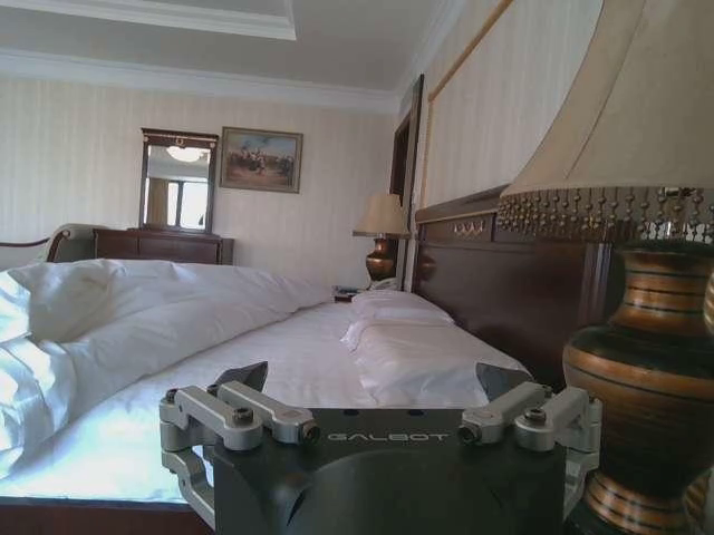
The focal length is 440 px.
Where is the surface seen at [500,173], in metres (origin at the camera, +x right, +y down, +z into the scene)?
(0.559, -0.370, 1.649)

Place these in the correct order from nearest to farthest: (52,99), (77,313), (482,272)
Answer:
(77,313), (482,272), (52,99)

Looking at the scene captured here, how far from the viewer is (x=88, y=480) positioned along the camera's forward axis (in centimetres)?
86.9

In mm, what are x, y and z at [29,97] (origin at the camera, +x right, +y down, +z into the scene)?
(-3115, -1678, 4168)

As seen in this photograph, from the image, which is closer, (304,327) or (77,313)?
(77,313)

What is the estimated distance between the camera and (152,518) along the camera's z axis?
2.904ft

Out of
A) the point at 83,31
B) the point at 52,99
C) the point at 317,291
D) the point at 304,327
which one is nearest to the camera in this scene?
the point at 304,327

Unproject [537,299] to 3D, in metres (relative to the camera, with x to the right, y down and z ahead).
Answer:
(0.520, 0.080, 1.228)

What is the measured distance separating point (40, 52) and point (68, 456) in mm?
4573

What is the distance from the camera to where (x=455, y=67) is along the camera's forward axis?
93.15 inches

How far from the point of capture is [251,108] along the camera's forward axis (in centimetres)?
432.5

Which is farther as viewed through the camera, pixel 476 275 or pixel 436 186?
pixel 436 186

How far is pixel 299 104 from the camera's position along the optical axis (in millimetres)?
4355

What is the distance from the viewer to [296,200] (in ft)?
14.513

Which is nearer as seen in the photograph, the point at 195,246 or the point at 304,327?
the point at 304,327

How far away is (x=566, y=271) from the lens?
3.562 feet

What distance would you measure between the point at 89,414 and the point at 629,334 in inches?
38.77

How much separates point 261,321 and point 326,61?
2.875 m

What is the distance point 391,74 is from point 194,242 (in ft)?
7.659

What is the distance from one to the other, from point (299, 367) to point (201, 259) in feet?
9.591

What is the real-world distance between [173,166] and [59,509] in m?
3.908

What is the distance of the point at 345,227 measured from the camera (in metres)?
4.475

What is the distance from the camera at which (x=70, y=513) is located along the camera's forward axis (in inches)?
34.20
